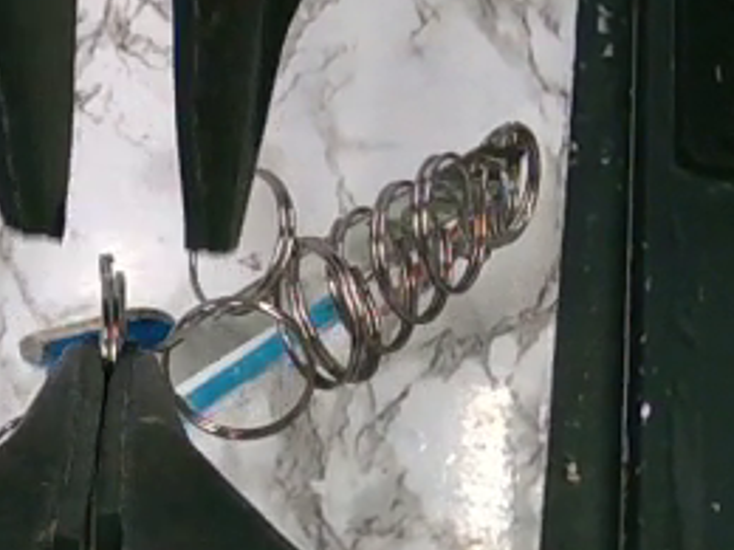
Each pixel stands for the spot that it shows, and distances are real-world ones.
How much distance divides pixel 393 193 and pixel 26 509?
32.6 centimetres

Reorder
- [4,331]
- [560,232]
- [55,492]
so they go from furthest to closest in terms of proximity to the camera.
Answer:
1. [560,232]
2. [4,331]
3. [55,492]

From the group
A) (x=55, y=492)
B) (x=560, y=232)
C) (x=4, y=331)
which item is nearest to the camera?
(x=55, y=492)

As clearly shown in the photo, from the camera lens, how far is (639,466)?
0.39m

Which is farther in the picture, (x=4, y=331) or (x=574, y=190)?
(x=574, y=190)

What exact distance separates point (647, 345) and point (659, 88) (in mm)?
108

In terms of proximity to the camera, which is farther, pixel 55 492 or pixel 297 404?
pixel 297 404

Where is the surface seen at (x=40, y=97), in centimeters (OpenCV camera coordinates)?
(-3.8, -2.1, 12.5)

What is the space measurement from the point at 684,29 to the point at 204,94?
0.38 m

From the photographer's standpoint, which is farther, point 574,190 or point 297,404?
point 574,190

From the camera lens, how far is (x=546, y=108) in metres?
0.44

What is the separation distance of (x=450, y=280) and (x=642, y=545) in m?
0.10

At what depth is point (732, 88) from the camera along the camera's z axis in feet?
1.47

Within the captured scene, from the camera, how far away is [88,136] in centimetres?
40.6

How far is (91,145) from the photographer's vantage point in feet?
1.33

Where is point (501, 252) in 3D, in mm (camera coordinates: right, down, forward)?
(46, -8, 412)

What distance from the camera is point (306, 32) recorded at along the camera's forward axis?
44.0 cm

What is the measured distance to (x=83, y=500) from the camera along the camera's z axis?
9.1cm

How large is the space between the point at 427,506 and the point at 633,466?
7.2cm

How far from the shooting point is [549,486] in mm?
380

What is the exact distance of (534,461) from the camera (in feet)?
1.25

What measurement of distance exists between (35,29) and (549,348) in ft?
0.98

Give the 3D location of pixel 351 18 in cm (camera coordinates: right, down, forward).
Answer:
(-0.7, -10.3, 44.7)
